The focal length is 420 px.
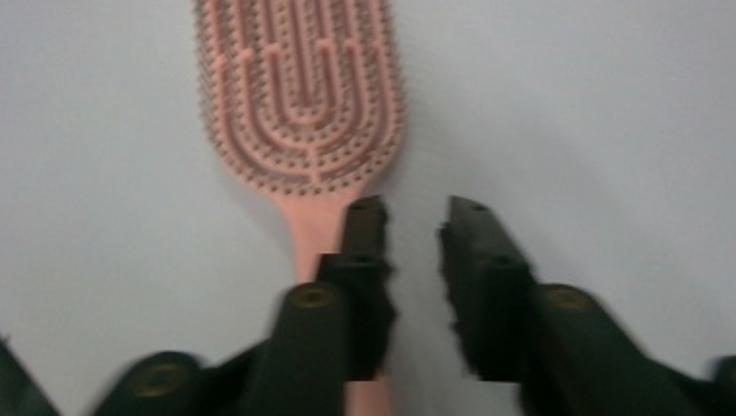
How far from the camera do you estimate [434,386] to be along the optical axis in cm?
15.2

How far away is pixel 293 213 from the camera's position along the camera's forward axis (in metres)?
0.143

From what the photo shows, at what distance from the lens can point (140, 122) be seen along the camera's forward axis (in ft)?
0.526

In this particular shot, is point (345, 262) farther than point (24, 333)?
No

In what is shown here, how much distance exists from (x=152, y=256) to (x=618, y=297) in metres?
0.177

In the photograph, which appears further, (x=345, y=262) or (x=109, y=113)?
(x=109, y=113)

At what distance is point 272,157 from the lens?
0.150m

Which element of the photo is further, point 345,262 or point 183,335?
point 183,335

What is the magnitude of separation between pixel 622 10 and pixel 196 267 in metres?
0.207

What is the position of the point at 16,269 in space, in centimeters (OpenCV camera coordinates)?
(-12.4, 2.2, 14.9)

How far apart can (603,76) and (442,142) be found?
0.251ft

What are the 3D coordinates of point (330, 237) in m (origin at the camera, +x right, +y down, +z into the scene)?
(-0.012, 0.009, 0.133)

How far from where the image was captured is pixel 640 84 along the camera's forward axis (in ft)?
0.580

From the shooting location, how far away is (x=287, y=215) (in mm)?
145

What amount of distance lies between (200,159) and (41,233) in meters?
0.061

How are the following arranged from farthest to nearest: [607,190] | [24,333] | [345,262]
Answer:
[607,190] > [24,333] > [345,262]

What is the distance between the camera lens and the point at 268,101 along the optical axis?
155 millimetres

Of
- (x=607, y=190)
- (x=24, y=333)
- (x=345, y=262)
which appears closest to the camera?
(x=345, y=262)

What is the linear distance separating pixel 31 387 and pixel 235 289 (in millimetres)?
75

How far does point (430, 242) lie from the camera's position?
16.0 centimetres

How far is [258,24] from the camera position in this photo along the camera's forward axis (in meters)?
0.161

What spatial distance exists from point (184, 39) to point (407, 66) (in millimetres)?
89

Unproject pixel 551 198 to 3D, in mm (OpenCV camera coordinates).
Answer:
(73, -4, 166)
